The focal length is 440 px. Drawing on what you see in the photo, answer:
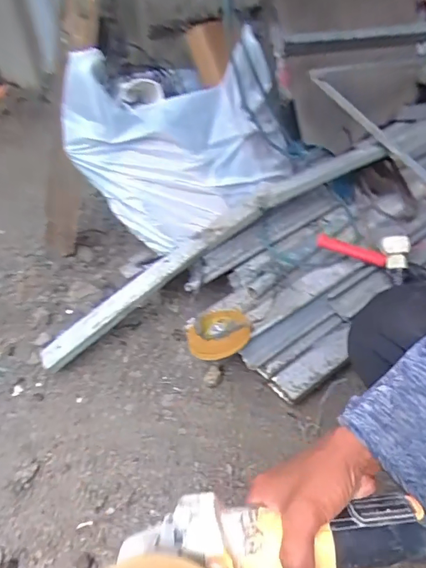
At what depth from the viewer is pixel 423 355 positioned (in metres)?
0.399

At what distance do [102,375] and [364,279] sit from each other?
1.675 ft

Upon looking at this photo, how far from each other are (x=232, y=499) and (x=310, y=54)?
2.685 feet

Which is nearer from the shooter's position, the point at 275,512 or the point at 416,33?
the point at 275,512

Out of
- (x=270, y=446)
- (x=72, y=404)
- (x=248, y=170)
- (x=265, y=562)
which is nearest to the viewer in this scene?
(x=265, y=562)

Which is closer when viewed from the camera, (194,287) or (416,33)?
(194,287)

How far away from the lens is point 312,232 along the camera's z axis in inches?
36.47

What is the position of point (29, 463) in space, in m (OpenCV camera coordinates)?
(-0.292, 0.285, 0.702)

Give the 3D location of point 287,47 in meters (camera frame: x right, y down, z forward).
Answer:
(0.145, -0.459, 0.859)

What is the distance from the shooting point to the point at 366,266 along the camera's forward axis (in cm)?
80.6

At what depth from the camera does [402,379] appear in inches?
15.43

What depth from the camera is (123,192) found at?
0.818m

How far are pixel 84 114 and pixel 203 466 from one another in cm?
61.3

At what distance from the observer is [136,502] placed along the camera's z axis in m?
0.645

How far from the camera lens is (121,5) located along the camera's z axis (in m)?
0.834

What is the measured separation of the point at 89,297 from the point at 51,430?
0.952ft

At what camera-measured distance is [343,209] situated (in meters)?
0.939

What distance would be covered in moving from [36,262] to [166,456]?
1.912 feet

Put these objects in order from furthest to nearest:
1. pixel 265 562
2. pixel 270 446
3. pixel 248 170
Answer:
pixel 248 170
pixel 270 446
pixel 265 562

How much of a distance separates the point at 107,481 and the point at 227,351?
10.56 inches

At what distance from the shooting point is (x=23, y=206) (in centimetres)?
115.4

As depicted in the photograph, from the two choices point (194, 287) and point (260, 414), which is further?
point (194, 287)

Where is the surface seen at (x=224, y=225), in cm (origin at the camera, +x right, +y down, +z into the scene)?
(2.2, -11.3, 85.1)
